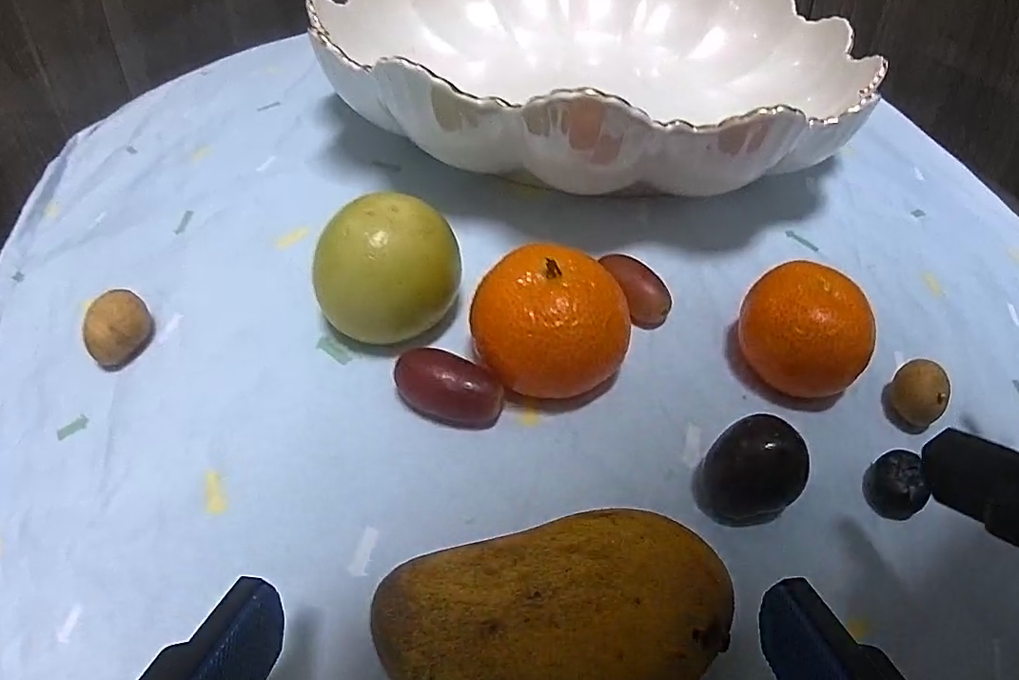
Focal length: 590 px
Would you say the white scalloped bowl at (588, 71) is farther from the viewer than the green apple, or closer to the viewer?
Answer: farther
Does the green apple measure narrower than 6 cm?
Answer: yes
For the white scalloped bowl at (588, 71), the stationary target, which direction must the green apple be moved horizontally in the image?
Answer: right
